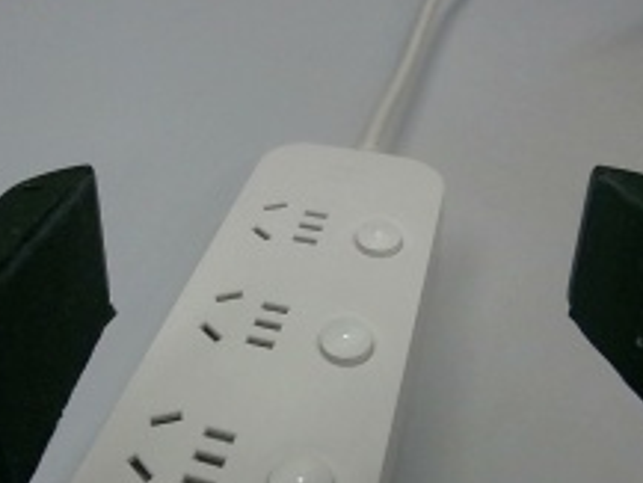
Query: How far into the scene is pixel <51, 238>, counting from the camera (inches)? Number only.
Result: 3.4
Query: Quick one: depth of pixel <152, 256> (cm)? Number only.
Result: 24.6
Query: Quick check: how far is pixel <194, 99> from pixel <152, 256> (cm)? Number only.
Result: 12.1
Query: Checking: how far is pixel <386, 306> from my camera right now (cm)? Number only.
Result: 18.5
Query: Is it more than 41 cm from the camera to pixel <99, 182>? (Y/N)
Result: N
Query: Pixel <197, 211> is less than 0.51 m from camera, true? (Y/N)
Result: Y
